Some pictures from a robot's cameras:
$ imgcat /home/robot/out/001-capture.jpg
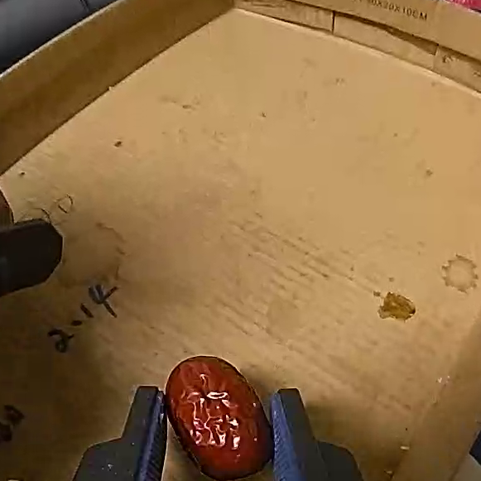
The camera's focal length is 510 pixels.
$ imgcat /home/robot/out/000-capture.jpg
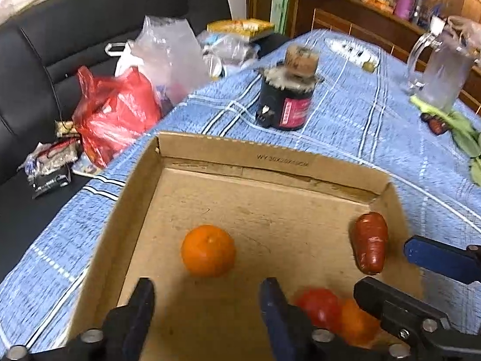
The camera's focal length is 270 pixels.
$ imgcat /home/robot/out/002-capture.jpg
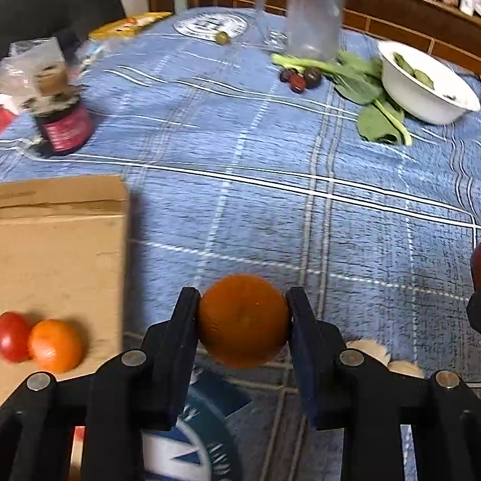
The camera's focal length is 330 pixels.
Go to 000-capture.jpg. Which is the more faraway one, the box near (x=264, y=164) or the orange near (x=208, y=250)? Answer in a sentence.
As for the box near (x=264, y=164) and the orange near (x=208, y=250), the farther away is the box.
